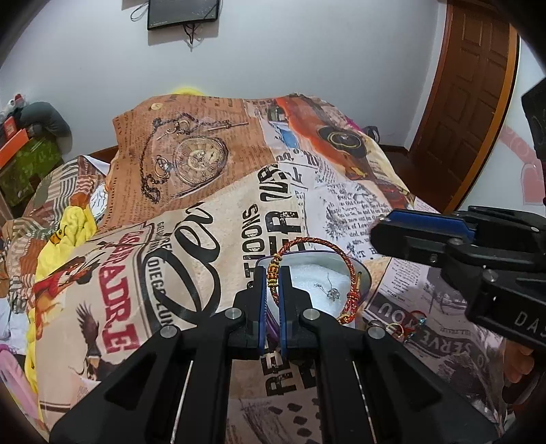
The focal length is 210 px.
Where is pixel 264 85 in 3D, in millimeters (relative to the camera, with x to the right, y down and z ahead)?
(-56, -860, 1147)

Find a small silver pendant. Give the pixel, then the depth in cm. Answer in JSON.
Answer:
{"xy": [332, 291], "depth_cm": 16.1}

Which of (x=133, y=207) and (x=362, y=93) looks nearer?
(x=133, y=207)

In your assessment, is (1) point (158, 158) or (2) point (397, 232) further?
(1) point (158, 158)

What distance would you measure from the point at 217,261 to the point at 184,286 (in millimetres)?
46

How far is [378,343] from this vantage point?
0.191 ft

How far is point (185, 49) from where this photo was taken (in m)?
0.820

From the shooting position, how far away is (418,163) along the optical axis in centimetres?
167.9

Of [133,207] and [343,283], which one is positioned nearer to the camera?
[343,283]

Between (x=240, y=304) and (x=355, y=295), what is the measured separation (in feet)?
0.248

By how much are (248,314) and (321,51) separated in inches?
60.32

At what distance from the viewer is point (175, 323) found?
0.163m

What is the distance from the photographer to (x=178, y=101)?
48.5 centimetres

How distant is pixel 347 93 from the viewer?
1314 millimetres

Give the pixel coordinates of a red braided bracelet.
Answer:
(343,256)

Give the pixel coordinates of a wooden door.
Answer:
[470, 85]

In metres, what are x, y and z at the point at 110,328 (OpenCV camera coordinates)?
(-0.154, 0.102, 0.132)

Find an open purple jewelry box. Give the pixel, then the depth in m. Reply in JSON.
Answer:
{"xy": [365, 277], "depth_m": 0.162}

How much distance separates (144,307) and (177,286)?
0.042 metres

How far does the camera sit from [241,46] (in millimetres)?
908

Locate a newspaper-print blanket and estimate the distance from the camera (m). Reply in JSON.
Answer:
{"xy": [204, 239], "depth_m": 0.238}

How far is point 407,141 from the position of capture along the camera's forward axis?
69.79 inches
